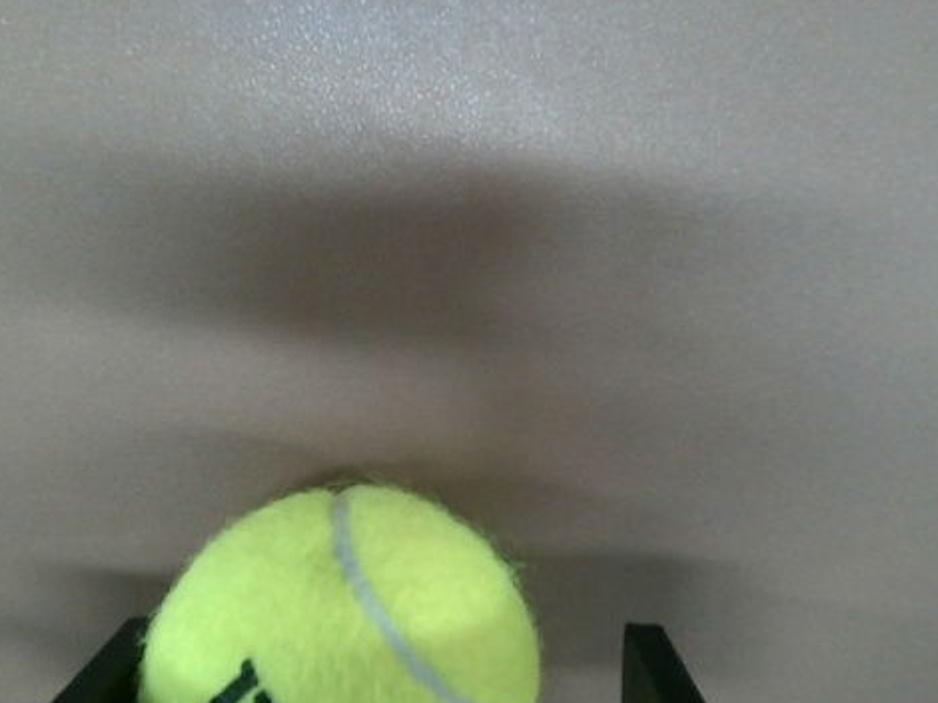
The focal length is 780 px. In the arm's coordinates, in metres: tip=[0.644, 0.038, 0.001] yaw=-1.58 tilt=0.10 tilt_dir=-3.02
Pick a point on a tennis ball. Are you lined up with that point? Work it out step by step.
Tennis ball: pixel (338, 670)
Going straight down, the gripper lands at: (403, 641)
Offset right in the picture ≈ -0.007 m
Offset up in the picture ≈ 0.024 m (measured in the arm's xy plane; from this camera angle, the point appears below the landing spot)
Picture right, in the arm's axes = (cos(yaw), sin(yaw)) = (cos(-1.58), sin(-1.58)) = (-0.009, -1.000)
Picture up, in the arm's axes = (-sin(yaw), cos(yaw)) = (1.000, -0.009)
Move = offset right * picture right + offset up * picture up = -0.007 * (-0.009, -1.000) + 0.024 * (1.000, -0.009) = (0.024, 0.007) m
Target = tip + move = (0.644, 0.038) + (0.024, 0.007) = (0.668, 0.045) m
Length of the move = sqrt(0.024^2 + 0.007^2) = 0.025 m
Lined up (within 0.02 m)? 0.025 >= 0.02, so no
